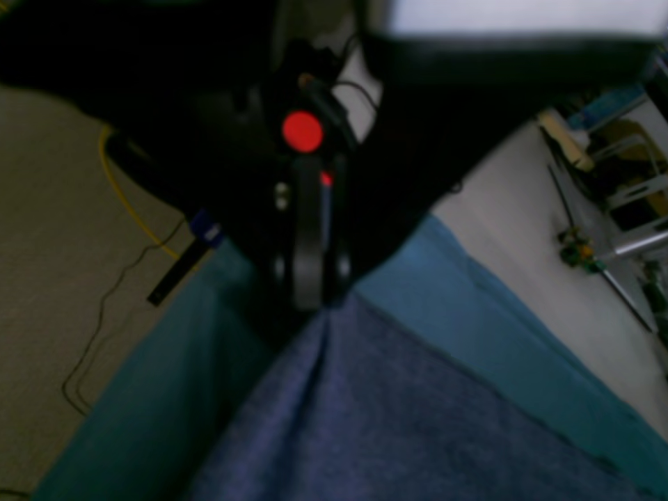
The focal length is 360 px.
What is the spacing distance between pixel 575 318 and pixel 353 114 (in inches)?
14.68

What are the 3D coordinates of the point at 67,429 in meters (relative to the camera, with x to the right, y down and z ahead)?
(-0.505, 0.339, 0.687)

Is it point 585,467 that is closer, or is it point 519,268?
point 585,467

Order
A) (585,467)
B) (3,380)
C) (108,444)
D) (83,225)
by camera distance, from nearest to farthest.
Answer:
(108,444)
(585,467)
(3,380)
(83,225)

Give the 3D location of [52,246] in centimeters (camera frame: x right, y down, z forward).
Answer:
(-63.0, -0.8, 80.3)

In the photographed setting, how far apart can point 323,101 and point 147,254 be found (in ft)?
2.903

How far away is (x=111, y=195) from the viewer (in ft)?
3.107

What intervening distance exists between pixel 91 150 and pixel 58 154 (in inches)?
3.14

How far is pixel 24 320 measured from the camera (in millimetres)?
714

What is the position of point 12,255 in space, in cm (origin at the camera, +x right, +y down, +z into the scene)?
(-66.9, 1.1, 74.8)

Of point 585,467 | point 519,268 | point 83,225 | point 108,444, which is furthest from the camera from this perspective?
point 83,225

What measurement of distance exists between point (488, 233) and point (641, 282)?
24.94 inches

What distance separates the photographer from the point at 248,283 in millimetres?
171

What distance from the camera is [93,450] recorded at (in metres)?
0.114

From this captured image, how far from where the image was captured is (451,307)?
299 mm

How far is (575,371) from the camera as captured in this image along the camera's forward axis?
0.387 meters

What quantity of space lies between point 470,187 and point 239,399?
420mm

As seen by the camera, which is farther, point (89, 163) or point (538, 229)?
point (89, 163)

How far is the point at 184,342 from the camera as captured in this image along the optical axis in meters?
0.141

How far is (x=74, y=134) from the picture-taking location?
3.153 ft

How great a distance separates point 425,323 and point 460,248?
0.356 feet

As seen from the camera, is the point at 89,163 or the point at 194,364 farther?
the point at 89,163

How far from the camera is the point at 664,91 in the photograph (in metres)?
0.685
